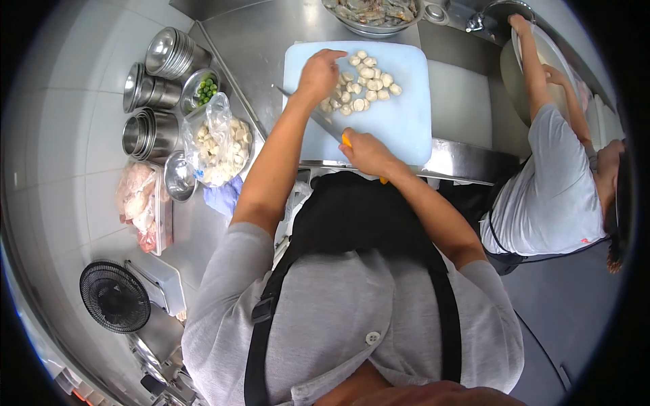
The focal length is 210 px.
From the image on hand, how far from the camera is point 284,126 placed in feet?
1.169

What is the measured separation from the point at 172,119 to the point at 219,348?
2.795ft

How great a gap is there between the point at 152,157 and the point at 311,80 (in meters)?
0.713

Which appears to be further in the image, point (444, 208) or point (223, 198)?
point (223, 198)

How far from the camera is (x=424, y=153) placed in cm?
47.1

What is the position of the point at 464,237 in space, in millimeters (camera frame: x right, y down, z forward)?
(264, 65, 292)

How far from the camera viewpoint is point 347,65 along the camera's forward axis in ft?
1.490

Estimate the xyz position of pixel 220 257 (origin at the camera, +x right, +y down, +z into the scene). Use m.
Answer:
(-0.129, 0.078, 0.255)

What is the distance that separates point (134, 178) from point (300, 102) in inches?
25.27

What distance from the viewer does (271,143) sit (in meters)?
0.353

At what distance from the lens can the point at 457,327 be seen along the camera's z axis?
141 mm

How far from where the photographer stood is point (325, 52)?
0.355m

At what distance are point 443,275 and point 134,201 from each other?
828mm

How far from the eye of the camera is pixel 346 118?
48.2 centimetres

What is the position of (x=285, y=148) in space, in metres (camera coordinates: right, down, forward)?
(-0.052, -0.090, 0.354)

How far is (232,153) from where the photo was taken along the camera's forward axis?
20.35 inches

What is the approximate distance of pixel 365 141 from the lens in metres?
0.391

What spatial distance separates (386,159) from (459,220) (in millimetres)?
180

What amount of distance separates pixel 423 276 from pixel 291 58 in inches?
22.95
